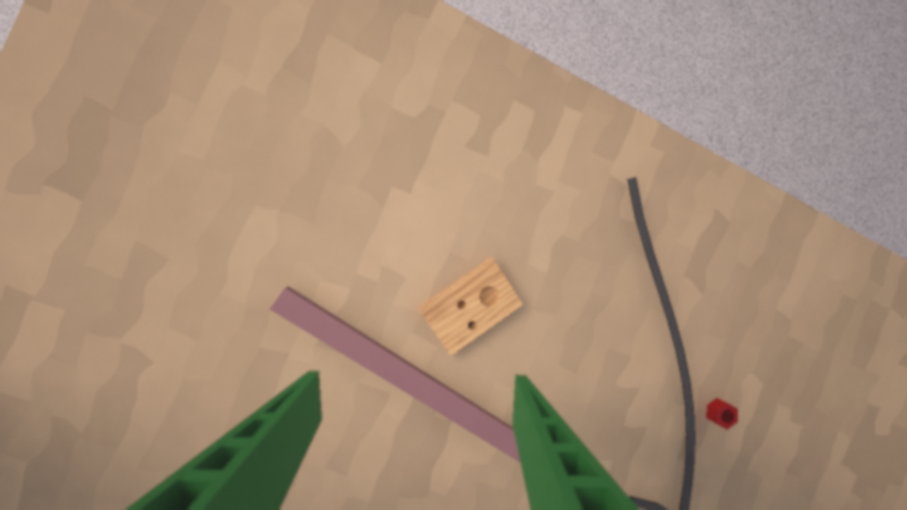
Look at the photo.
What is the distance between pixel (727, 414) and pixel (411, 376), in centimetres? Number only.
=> 25.7
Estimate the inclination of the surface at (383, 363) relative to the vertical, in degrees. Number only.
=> 90
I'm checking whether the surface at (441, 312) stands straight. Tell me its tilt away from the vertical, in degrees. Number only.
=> 90
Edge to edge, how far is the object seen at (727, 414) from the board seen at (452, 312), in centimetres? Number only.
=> 18.1
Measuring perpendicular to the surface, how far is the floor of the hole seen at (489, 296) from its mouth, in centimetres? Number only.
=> 0.6
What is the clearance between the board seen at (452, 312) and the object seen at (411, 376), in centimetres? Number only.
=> 2.0
